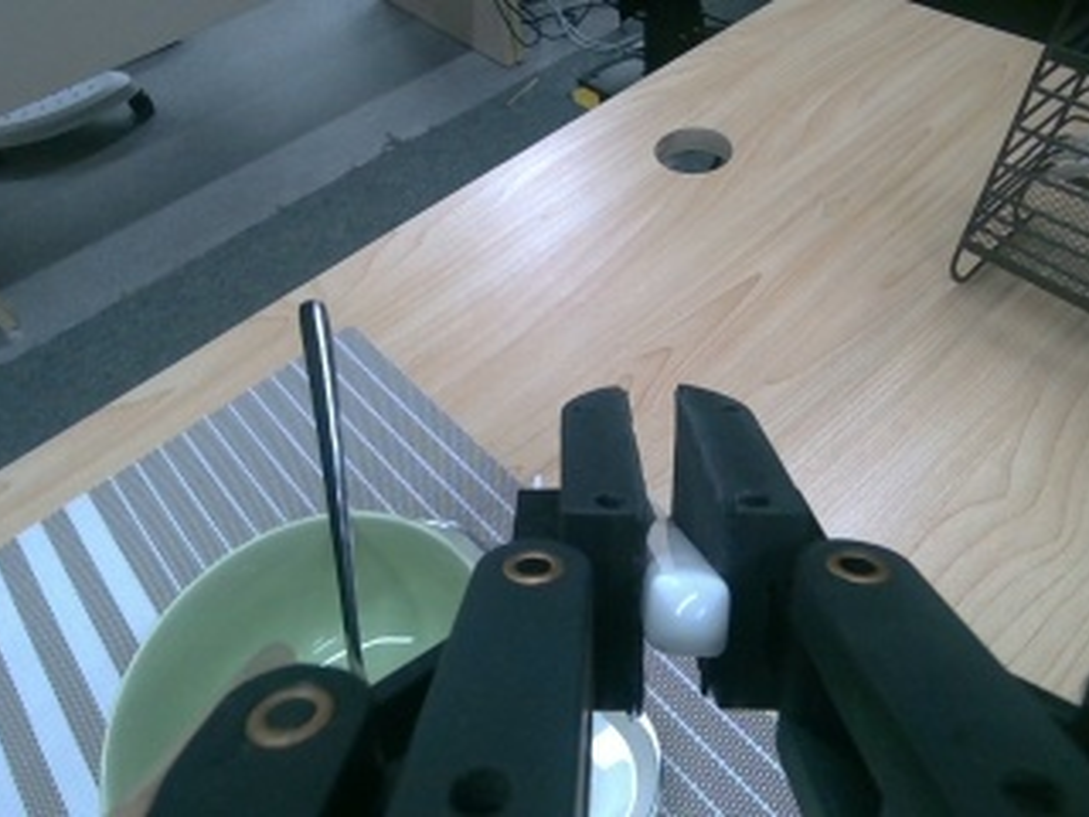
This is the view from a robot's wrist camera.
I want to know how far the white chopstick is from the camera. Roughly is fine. Maybe 8 centimetres.
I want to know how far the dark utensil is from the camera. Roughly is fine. Maybe 25 centimetres.
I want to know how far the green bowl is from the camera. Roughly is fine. Maybe 26 centimetres.
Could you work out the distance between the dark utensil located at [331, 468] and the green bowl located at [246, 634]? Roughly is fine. 7 centimetres
